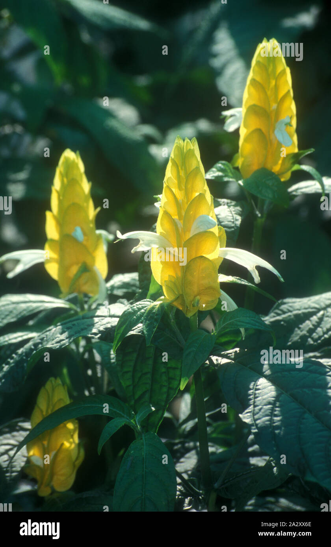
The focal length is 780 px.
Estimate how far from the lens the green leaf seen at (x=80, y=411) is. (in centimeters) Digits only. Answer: 45.9
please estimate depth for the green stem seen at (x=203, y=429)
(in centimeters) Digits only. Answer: 47.2
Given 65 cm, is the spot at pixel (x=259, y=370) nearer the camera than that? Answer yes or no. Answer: Yes.
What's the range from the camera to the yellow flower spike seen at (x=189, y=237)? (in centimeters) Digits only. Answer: 44.1
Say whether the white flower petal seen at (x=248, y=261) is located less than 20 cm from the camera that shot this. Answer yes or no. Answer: No.
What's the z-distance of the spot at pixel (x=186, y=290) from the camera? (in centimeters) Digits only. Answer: 44.3
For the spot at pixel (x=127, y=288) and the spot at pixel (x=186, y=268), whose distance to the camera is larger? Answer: spot at pixel (x=127, y=288)
